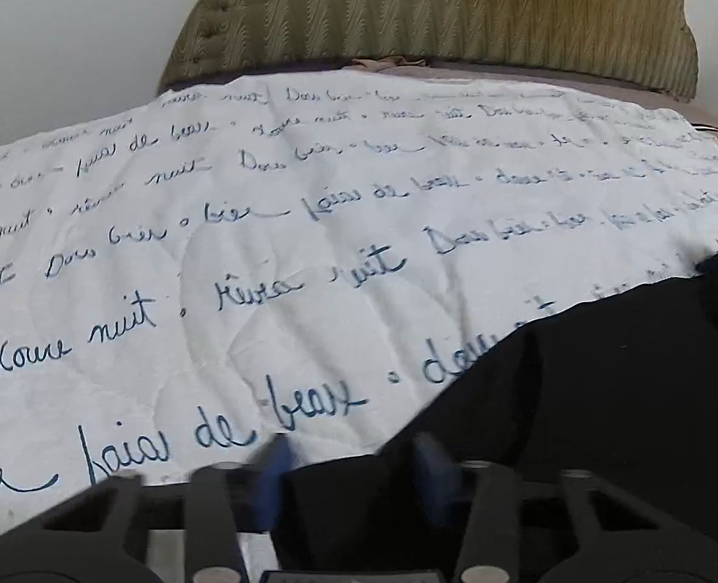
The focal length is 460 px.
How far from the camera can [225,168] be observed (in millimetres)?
290

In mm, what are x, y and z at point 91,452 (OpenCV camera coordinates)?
(-95, 55, 135)

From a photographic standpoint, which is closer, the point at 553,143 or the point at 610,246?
the point at 610,246

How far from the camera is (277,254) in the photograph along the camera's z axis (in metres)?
0.227

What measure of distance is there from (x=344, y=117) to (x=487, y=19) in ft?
2.521

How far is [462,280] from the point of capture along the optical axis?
22.5 cm

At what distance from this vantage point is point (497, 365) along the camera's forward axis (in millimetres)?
180

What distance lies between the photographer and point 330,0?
71.9 centimetres

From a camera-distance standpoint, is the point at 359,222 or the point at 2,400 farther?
the point at 359,222

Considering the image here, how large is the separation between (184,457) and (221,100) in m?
0.338

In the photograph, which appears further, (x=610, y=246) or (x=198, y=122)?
(x=198, y=122)

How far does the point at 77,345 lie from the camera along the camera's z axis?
0.560 feet

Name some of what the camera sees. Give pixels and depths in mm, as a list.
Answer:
- olive padded headboard (448, 8): 837 mm
- white bedspread (172, 265): 215 mm

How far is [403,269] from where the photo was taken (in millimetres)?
227

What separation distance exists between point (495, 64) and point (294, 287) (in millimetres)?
1021

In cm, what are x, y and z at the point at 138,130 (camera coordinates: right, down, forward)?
(-17.9, -13.7, 33.2)

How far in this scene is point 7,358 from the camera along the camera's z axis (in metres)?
0.159

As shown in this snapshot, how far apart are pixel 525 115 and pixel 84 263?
1.480ft
